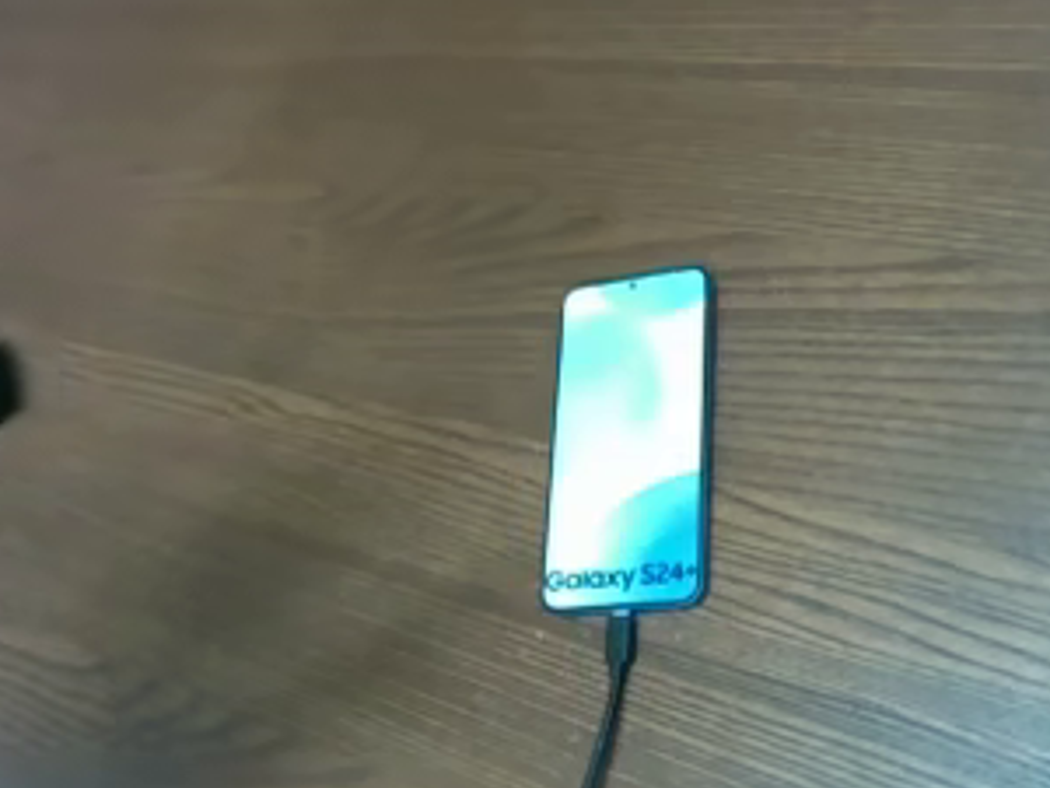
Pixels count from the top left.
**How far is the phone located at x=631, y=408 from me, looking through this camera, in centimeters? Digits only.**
51.0

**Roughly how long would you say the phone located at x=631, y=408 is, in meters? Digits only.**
0.157

